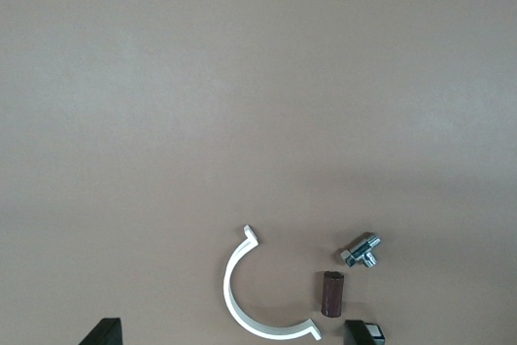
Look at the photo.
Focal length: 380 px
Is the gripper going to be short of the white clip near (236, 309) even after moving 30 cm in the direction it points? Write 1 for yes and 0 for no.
1
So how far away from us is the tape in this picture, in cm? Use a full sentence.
I'd need a view that shows the tape, and this one doesn't.
